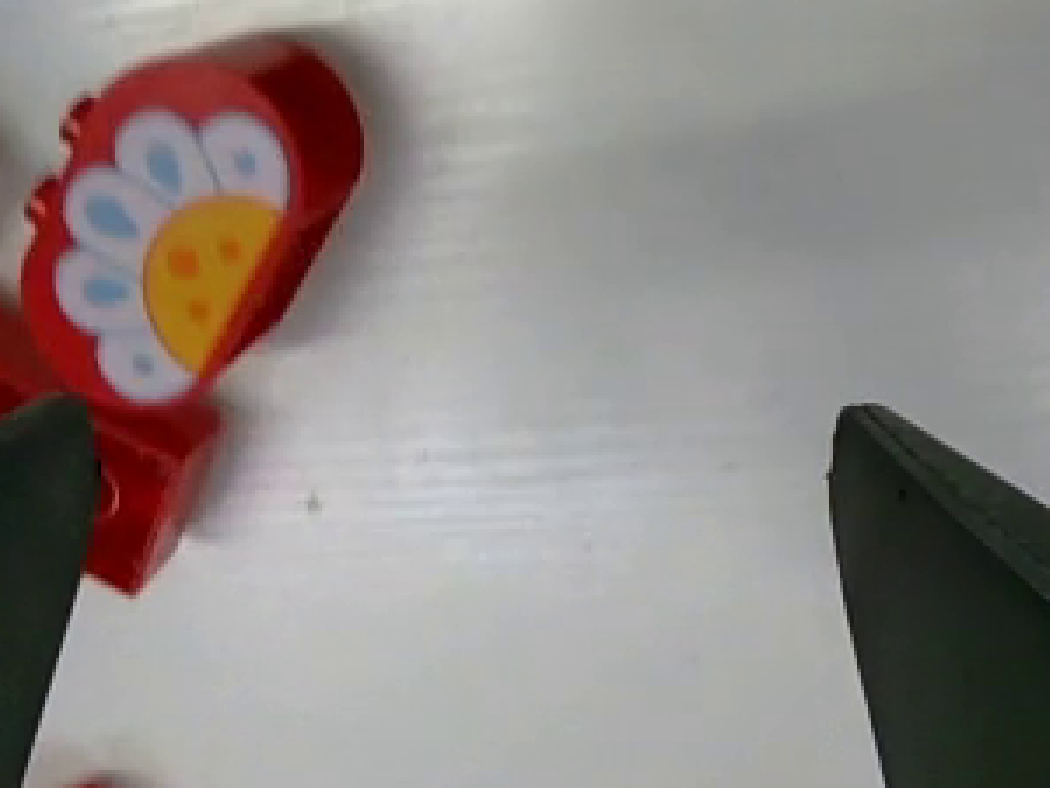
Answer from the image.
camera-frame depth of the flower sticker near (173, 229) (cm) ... 22
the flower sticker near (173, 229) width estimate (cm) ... 3
